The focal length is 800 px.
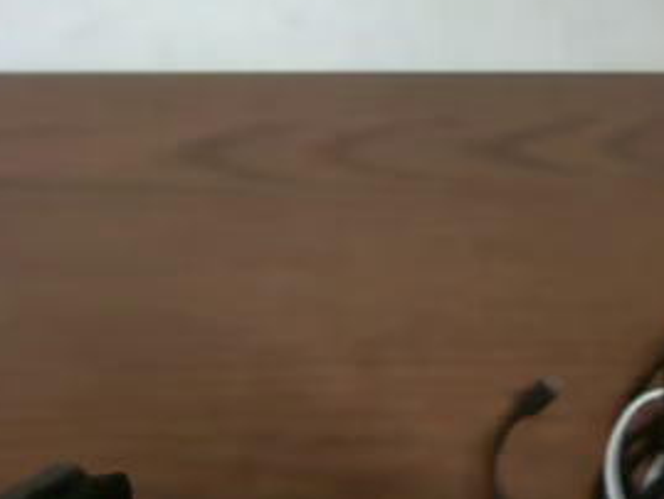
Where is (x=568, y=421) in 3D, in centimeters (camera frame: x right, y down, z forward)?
(11.7, 8.5, 38.6)

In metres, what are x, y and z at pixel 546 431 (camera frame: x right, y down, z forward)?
(0.105, 0.089, 0.382)

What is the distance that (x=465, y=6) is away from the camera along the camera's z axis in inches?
23.18

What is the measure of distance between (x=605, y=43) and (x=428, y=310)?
312 mm

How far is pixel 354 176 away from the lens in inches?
20.76

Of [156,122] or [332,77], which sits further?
[332,77]

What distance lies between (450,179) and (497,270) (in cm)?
8.9

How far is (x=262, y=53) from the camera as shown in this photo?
609 millimetres

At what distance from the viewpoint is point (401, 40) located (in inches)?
23.87

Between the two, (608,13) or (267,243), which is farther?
(608,13)

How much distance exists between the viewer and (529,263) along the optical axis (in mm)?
468

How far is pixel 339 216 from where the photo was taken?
0.500m

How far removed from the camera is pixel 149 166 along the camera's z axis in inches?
21.05

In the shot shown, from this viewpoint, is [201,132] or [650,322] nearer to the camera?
[650,322]

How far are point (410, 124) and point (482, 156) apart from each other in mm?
61

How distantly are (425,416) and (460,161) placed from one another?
210mm

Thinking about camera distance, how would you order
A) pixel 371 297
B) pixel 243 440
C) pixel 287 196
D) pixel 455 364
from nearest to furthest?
1. pixel 243 440
2. pixel 455 364
3. pixel 371 297
4. pixel 287 196

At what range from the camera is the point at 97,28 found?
1.940ft

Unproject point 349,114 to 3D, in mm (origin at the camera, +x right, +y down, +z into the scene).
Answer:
(14, -96, 580)

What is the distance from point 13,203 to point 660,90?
18.50 inches

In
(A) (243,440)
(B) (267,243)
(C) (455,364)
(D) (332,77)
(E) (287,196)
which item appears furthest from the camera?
(D) (332,77)

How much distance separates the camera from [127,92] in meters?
0.596

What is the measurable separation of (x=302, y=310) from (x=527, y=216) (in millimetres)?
158
